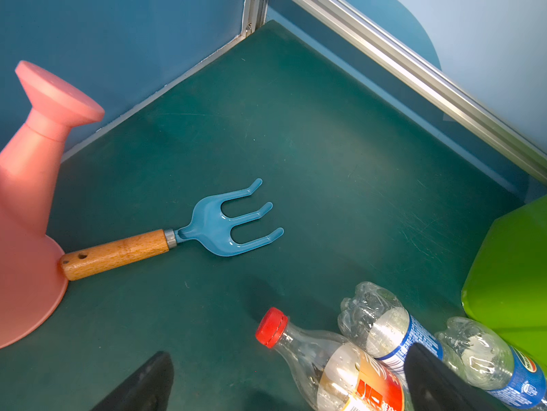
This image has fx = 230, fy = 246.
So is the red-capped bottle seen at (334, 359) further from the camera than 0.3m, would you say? No.
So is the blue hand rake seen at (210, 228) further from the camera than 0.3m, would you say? No.
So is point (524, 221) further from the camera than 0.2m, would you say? Yes.
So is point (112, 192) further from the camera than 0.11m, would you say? Yes.
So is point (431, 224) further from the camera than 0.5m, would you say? No.
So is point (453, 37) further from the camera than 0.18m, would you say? Yes.
